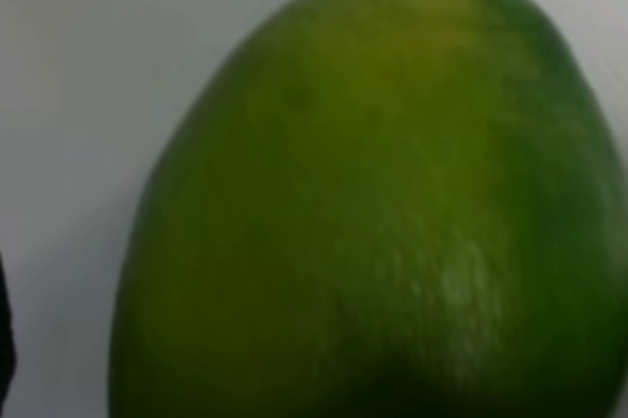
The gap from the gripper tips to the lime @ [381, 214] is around 0.039 metres.
